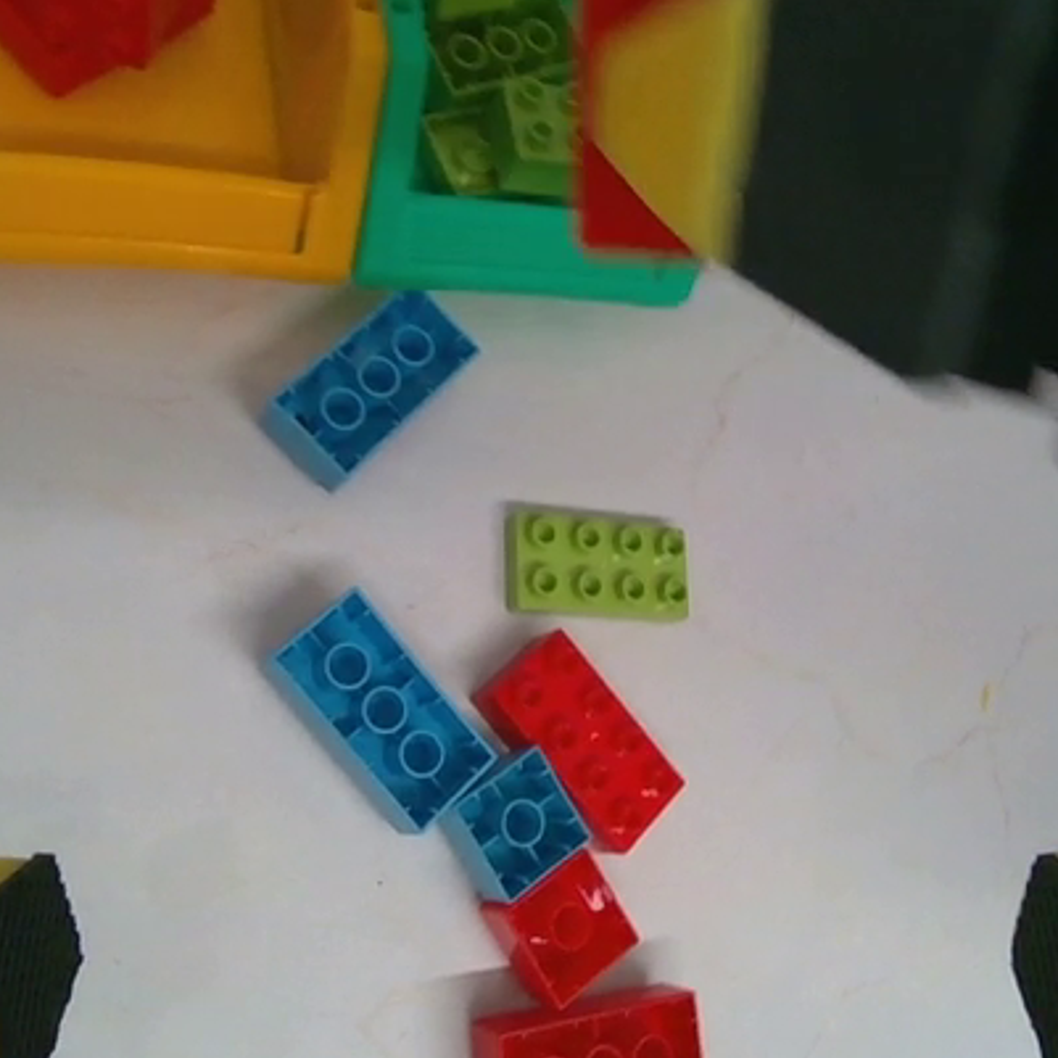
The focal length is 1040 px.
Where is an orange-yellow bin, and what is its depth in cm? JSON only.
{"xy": [159, 180], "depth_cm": 27.0}
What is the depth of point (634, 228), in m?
0.17
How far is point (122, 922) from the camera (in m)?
0.27
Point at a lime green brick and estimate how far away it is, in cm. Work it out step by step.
Location: (576, 563)
Edges: (594, 613), (600, 516)
Apparent span = √((600 - 594)² + (613 - 516)²) = 97 px
Real span ≈ 3.3 cm
Distance from the camera = focal length × real span / apparent span = 1040 × 3.3 / 97 = 35.4 cm
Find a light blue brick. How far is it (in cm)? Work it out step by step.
Location: (346, 674)
Edges: (308, 628), (452, 800)
Apparent span = √((452 - 308)² + (800 - 628)²) = 224 px
Real span ≈ 6.3 cm
Distance from the camera = focal length × real span / apparent span = 1040 × 6.3 / 224 = 29.2 cm
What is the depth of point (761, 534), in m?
0.38
